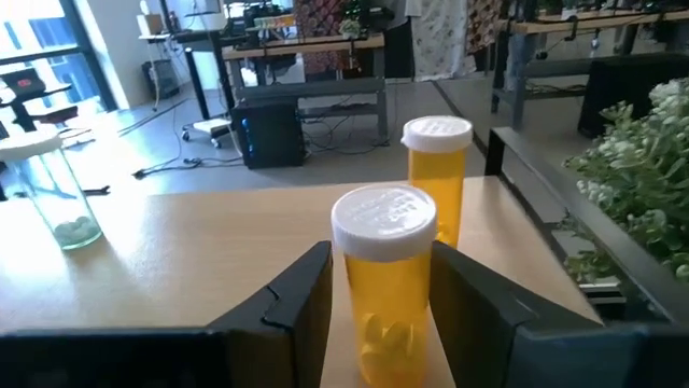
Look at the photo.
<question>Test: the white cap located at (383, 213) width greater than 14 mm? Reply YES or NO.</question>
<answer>YES.</answer>
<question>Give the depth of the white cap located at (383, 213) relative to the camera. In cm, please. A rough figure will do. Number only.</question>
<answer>9</answer>
